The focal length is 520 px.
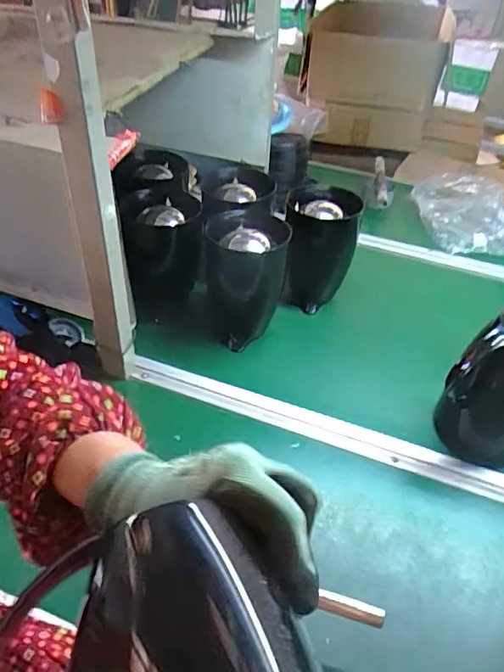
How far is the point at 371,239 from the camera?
3.713 ft

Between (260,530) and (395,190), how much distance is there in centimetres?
120.6

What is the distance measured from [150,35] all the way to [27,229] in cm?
51.2

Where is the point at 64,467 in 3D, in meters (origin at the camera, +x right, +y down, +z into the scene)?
(-0.120, 0.084, 0.330)

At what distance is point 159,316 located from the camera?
0.927m

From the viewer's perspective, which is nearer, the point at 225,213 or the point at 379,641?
the point at 379,641

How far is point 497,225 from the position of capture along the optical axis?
109.9 centimetres

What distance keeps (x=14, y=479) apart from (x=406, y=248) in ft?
3.146

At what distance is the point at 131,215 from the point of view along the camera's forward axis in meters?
0.798

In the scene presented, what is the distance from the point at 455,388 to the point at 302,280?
516mm

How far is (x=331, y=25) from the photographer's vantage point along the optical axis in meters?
2.030

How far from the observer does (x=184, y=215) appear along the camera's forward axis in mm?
834

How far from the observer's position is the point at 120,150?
606mm

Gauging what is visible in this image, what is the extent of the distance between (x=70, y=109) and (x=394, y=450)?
0.572 metres

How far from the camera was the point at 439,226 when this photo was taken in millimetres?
1166

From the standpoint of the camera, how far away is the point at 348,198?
91.6 cm

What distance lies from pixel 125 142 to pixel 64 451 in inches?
16.33

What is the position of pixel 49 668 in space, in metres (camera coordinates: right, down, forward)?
(-0.154, 0.253, 0.394)

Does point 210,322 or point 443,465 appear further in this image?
point 210,322

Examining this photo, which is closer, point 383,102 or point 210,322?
point 210,322

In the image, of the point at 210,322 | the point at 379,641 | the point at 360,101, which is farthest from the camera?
the point at 360,101

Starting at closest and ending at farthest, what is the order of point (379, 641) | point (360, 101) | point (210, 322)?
1. point (379, 641)
2. point (210, 322)
3. point (360, 101)

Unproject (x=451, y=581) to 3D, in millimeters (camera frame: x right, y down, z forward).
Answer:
(224, 276, 581)
